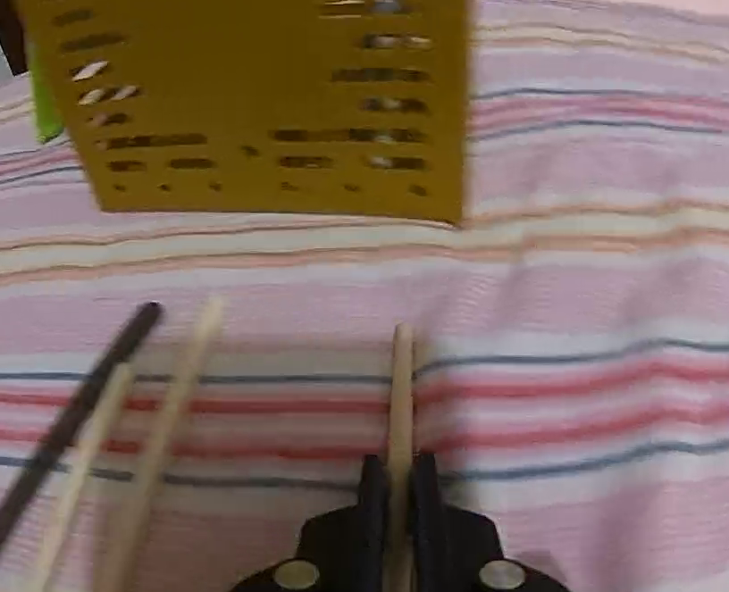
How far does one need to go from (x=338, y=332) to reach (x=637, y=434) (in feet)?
0.281

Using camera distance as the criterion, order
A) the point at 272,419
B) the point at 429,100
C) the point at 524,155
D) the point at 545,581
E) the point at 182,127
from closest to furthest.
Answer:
1. the point at 545,581
2. the point at 272,419
3. the point at 429,100
4. the point at 182,127
5. the point at 524,155

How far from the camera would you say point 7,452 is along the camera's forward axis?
5.49 inches

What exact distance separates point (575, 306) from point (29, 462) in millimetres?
168

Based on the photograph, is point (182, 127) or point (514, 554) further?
point (182, 127)

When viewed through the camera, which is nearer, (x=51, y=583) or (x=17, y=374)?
(x=51, y=583)

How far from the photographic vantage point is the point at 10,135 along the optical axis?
0.275 m

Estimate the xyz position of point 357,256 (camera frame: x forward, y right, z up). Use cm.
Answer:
(17.6, -0.2, 1.3)

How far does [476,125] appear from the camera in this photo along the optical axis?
0.222 metres

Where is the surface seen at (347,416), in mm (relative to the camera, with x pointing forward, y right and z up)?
(137, -4, -30)

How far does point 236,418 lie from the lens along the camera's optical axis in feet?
0.460

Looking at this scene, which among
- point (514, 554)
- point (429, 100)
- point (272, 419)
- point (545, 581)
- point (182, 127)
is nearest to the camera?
point (545, 581)

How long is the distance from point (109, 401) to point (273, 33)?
11.9 cm

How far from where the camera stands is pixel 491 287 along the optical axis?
0.160m

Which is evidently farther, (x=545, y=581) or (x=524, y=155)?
(x=524, y=155)

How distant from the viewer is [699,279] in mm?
152

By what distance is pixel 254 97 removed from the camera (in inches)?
6.66

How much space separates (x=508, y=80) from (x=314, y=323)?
160mm

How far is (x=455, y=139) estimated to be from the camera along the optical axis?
169mm

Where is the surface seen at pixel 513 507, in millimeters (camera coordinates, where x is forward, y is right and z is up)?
(116, 34, -48)

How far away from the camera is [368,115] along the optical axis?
0.550ft

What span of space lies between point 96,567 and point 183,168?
0.141 meters

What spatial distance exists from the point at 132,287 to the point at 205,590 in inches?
4.24
